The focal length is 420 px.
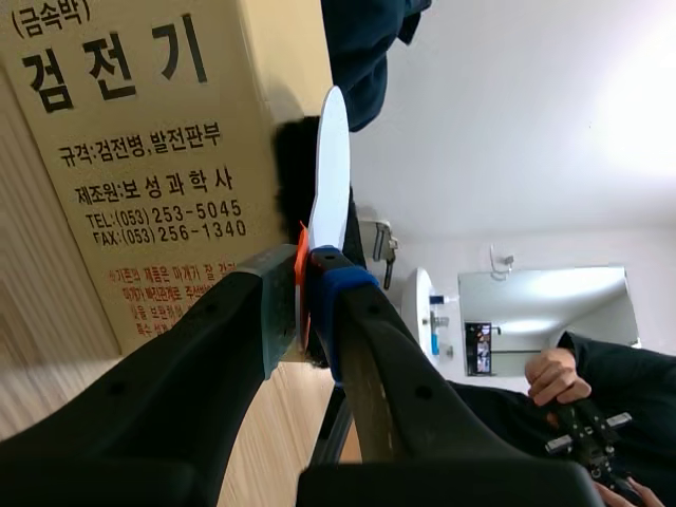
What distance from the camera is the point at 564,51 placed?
3.838ft

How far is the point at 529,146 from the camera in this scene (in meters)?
1.590

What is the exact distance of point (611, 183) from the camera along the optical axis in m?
1.793

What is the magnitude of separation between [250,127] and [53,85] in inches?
3.10

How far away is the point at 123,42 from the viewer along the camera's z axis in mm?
136

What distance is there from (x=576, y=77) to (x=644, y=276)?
4.599ft

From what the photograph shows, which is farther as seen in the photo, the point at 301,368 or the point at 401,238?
the point at 401,238

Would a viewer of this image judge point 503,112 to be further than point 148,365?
Yes

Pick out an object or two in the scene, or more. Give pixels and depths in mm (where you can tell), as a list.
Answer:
- black fur cloth (287, 157): 146 mm
- white paddle (331, 170)
- cardboard box (137, 157): 152 mm

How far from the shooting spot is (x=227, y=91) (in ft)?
0.440

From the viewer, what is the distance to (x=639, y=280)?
7.032 ft

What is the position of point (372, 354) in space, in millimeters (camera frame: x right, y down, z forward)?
(5, 18, 70)

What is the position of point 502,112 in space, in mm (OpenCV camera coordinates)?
(547, -481, 1426)

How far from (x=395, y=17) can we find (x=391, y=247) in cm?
189.5

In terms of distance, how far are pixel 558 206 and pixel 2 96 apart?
2217 mm

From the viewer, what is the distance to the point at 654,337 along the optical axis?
2061mm

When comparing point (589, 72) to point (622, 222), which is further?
point (622, 222)

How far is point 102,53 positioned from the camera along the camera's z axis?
0.457ft
